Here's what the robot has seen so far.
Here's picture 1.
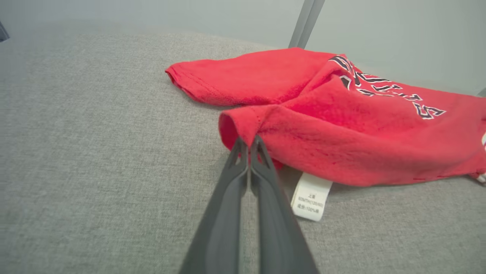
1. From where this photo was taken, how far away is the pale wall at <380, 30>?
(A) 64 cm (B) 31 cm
A
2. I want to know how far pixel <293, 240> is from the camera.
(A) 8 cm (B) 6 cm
B
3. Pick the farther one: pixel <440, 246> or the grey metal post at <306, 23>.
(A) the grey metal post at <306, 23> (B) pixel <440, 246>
A
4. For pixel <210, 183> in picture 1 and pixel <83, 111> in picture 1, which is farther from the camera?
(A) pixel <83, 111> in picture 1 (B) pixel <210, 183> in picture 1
A
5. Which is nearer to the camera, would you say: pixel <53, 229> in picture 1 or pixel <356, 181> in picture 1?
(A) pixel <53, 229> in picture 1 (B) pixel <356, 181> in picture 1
A
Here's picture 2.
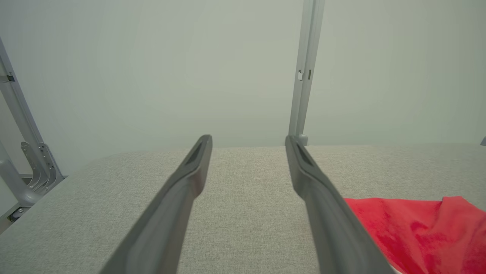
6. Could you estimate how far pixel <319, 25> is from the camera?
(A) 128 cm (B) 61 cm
B
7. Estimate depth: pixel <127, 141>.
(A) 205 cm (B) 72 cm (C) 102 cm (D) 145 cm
B
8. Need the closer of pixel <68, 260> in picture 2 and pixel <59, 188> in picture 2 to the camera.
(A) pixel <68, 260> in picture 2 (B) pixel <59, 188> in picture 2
A
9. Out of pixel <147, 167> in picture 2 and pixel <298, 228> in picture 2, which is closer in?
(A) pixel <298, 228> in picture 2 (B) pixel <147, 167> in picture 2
A
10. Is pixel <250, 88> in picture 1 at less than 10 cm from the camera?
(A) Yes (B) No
B
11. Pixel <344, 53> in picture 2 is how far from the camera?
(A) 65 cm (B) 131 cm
A
